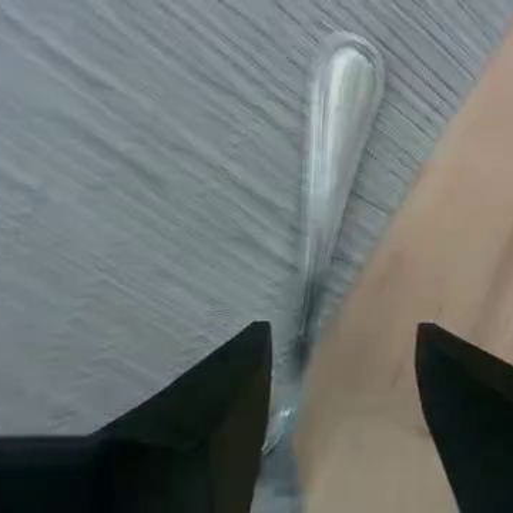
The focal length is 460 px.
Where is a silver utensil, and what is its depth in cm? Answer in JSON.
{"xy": [327, 185], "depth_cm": 13.5}
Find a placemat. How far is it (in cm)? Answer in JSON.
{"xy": [56, 214], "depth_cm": 11.4}
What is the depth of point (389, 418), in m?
0.150
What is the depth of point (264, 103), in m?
0.127
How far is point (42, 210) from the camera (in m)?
0.113
